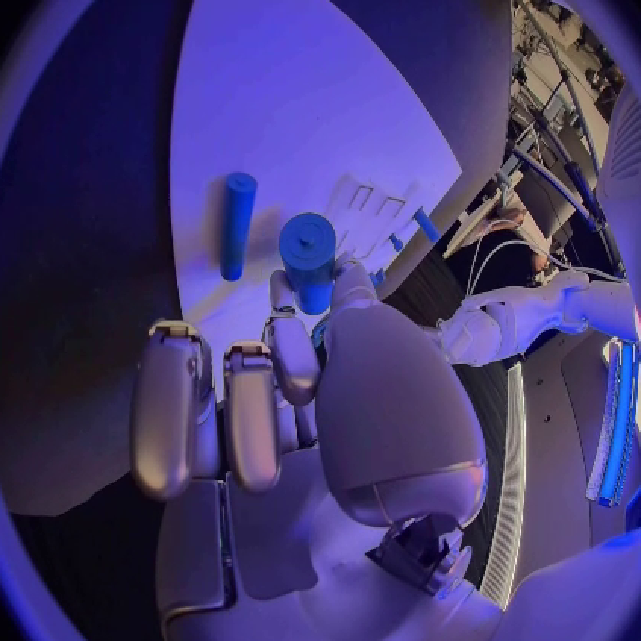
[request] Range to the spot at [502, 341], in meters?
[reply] Approx. 0.282 meters.
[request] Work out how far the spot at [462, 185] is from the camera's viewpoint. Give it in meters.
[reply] Approx. 0.333 meters.
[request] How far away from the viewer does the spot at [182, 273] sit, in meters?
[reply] Approx. 0.102 meters.
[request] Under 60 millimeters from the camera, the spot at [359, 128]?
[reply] No.
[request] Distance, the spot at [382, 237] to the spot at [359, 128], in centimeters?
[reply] Approx. 15.0 centimeters.
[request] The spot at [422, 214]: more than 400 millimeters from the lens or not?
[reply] No.
